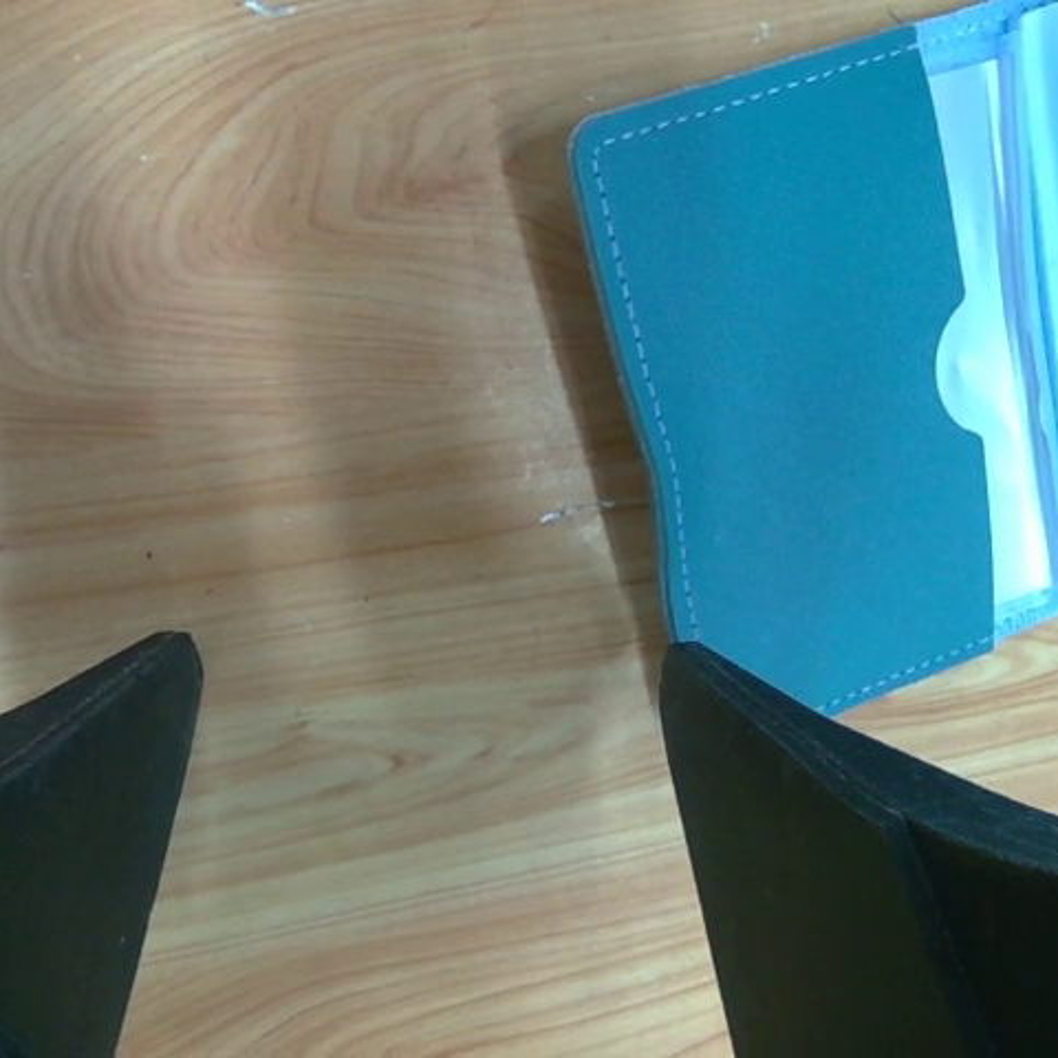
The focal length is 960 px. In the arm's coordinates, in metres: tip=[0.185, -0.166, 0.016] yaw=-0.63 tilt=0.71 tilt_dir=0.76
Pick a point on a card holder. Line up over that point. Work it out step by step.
Card holder: at (964, 236)
Going straight down, the gripper lands at: (408, 640)
Offset right in the image: about 0.085 m
Offset up in the image: about 0.067 m
Image right, in the arm's axes = (cos(yaw), sin(yaw)) = (cos(-0.63), sin(-0.63)) = (0.808, -0.589)
Image up, in the arm's axes = (-sin(yaw), cos(yaw)) = (0.589, 0.808)
Move = offset right * image right + offset up * image up = 0.085 * (0.808, -0.589) + 0.067 * (0.589, 0.808) = (0.108, 0.004) m
Goal = tip + move = (0.185, -0.166) + (0.108, 0.004) = (0.293, -0.162) m
Distance to move = sqrt(0.108^2 + 0.004^2) = 0.108 m
Lined up already (within 0.02 m)? 0.108 >= 0.02, so no
